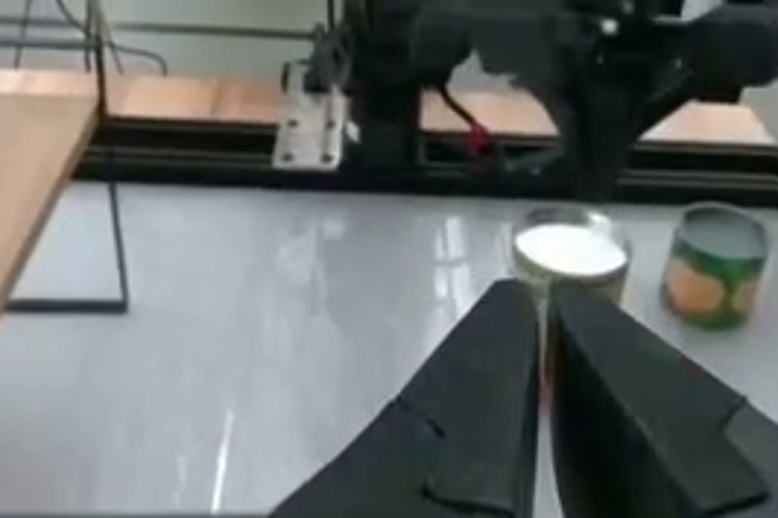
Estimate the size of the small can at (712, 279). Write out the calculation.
Actual size ≈ 8.2 cm
Edges: (702, 326), (728, 206)
Size in pixels = √((728 - 702)² + (326 - 206)²) = 123 px
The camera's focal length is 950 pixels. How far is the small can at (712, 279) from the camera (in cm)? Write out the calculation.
Depth = focal length × actual size / size in pixels = 950 × 8.2 / 123 = 63.3 cm
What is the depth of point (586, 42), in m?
0.416
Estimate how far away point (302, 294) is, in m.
0.615
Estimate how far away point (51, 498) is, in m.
0.463
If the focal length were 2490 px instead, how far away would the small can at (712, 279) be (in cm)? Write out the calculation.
Depth = focal length × actual size / size in pixels = 2490 × 8.2 / 123 = 166.0 cm
